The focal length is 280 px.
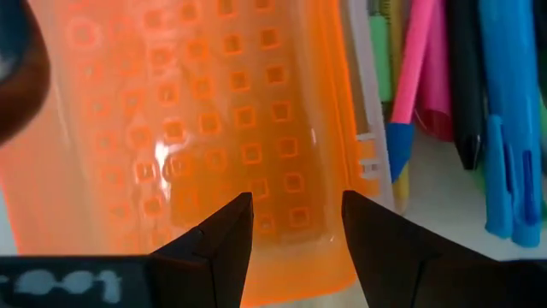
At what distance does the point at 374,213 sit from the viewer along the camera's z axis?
0.083m

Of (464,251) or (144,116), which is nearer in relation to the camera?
(464,251)

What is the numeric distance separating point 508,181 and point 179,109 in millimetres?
146

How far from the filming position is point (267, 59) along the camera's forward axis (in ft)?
0.419

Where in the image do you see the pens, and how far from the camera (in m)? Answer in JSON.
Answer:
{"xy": [479, 112], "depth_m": 0.110}

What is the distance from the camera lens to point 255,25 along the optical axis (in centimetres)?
12.7

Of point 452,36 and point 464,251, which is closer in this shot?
point 464,251

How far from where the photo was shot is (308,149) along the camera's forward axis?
0.129 meters

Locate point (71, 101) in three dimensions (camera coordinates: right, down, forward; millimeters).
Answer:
(-105, -29, 141)

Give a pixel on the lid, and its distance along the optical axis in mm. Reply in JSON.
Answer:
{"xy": [206, 128], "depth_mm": 134}

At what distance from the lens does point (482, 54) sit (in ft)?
0.361

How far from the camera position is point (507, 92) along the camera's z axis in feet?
0.346

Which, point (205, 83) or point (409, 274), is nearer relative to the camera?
point (409, 274)

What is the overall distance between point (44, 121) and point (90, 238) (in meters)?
0.066

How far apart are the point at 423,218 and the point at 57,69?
194mm

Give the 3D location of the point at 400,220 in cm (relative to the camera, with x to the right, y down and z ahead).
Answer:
(3.5, 1.8, 7.8)

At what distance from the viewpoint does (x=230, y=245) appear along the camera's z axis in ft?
0.232

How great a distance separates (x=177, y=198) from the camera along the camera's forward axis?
0.456 ft

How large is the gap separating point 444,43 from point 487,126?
0.038 meters
